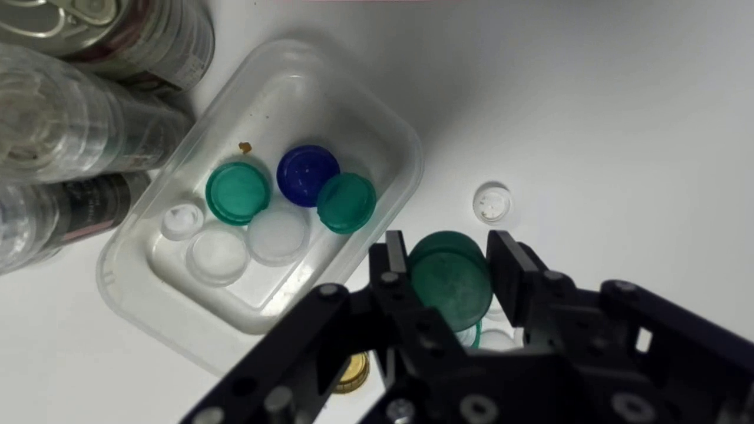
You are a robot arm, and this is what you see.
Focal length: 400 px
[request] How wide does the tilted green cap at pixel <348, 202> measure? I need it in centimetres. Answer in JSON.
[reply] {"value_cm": 4.1}
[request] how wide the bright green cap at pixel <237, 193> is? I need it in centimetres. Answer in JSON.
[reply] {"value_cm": 4.0}
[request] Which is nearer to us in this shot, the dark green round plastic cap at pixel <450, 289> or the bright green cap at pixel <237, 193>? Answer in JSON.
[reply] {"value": "dark green round plastic cap"}
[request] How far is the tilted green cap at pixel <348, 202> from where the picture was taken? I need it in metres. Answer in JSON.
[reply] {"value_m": 0.261}
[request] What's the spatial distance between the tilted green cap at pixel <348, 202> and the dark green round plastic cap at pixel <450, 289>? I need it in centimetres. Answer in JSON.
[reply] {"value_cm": 12.0}
